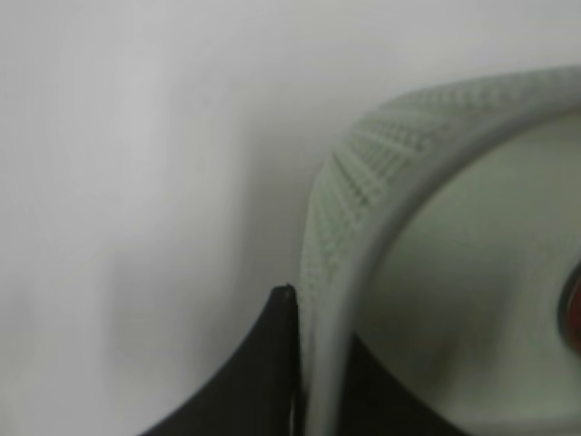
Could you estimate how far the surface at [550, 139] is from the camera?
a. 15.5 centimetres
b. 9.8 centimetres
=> a. 15.5 centimetres
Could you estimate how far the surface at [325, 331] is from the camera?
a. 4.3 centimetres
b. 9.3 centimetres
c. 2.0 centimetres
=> b. 9.3 centimetres
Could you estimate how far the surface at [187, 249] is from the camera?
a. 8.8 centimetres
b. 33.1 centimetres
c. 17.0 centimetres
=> c. 17.0 centimetres
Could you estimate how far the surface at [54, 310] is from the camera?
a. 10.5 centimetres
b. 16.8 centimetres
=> b. 16.8 centimetres
